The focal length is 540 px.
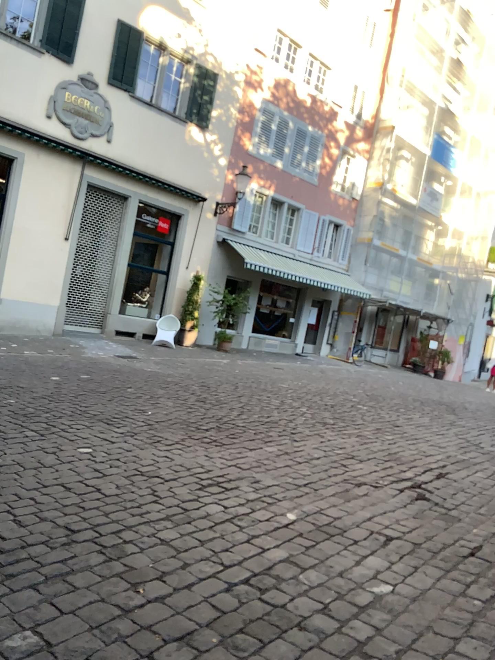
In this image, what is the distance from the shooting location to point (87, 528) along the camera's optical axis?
114 inches

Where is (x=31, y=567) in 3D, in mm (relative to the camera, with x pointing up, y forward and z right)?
(-1093, 2422, -965)

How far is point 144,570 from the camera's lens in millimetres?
2506

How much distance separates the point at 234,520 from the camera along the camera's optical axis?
322 cm

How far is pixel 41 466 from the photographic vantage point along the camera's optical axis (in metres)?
3.86

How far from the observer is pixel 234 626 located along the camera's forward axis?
214cm

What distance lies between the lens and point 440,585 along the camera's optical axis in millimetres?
2641

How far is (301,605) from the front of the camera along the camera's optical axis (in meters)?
2.33

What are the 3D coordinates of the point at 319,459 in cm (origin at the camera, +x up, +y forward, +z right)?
(-122, 487, 66)

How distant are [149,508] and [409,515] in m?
1.72

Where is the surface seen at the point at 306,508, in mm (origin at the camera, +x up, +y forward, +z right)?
(-1218, 3561, 396)

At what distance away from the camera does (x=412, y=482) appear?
4.46 metres

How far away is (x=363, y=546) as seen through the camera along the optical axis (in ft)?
9.90

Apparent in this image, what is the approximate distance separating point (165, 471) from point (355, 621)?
6.83 feet
